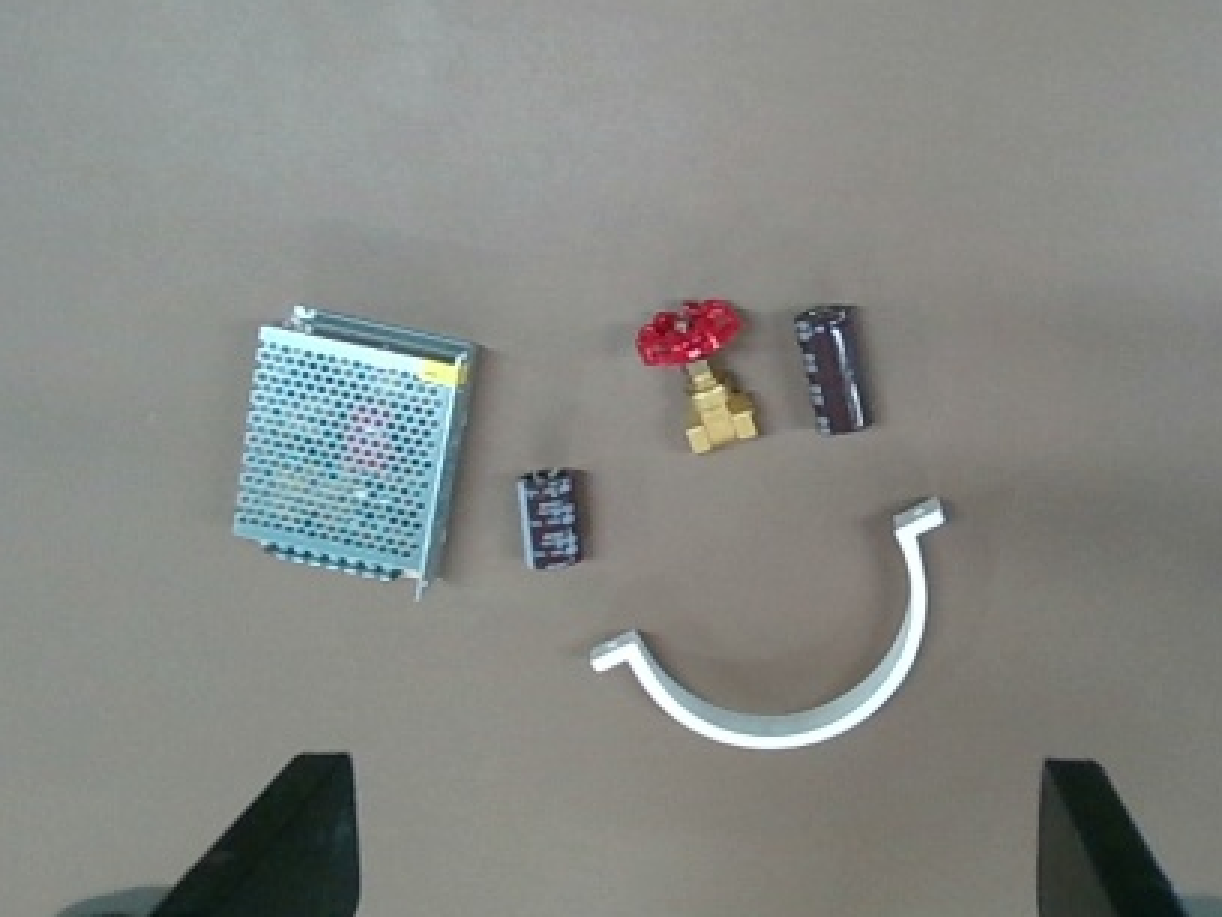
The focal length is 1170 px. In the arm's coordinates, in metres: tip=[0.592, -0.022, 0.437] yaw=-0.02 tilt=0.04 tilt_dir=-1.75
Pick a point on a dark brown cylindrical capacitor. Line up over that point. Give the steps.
Dark brown cylindrical capacitor: at (825, 328)
Going straight down, the gripper lands at: (756, 398)
Error right in the picture ≈ 0.035 m
Error up in the picture ≈ 0.037 m
Picture right, in the arm's axes = (cos(yaw), sin(yaw)) = (cos(-0.02), sin(-0.02)) = (1.000, -0.020)
Picture up, in the arm's axes = (-sin(yaw), cos(yaw)) = (0.020, 1.000)
Move = error right * picture right + error up * picture up = 0.035 * (1.000, -0.020) + 0.037 * (0.020, 1.000) = (0.036, 0.036) m
Goal = tip + move = (0.592, -0.022) + (0.036, 0.036) = (0.628, 0.014) m
Length of the move = sqrt(0.036^2 + 0.036^2) = 0.051 m
Already lined up (within 0.02 m)? 0.051 >= 0.02, so no
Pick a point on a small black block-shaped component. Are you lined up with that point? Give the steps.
Small black block-shaped component: at (552, 492)
Going straight down, the gripper lands at: (756, 398)
Error right in the picture ≈ -0.104 m
Error up in the picture ≈ -0.043 m
Picture right, in the arm's axes = (cos(yaw), sin(yaw)) = (cos(-0.02), sin(-0.02)) = (1.000, -0.020)
Picture up, in the arm's axes = (-sin(yaw), cos(yaw)) = (0.020, 1.000)
Move = error right * picture right + error up * picture up = -0.104 * (1.000, -0.020) + (-0.043) * (0.020, 1.000) = (-0.105, -0.041) m
Goal = tip + move = (0.592, -0.022) + (-0.105, -0.041) = (0.487, -0.063) m
Length of the move = sqrt((-0.105)^2 + (-0.041)^2) = 0.113 m
Lined up (within 0.02 m)? 0.113 >= 0.02, so no
